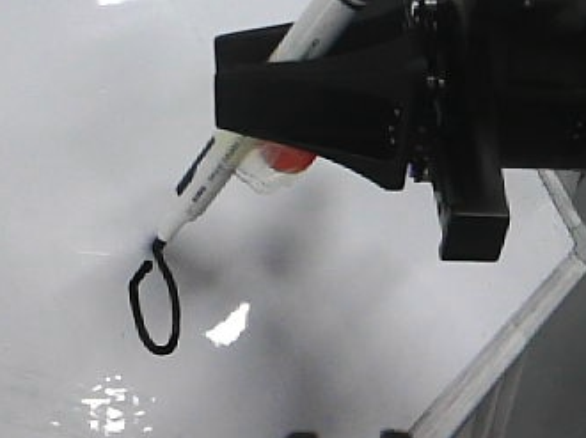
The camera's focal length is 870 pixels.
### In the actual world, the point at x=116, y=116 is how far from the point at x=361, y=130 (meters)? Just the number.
0.108

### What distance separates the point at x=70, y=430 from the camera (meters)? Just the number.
0.299

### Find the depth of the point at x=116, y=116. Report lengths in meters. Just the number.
0.358

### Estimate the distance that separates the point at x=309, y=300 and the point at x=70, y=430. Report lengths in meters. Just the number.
0.139

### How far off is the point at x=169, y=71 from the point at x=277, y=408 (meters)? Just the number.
0.153

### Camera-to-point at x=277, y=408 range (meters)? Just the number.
0.369

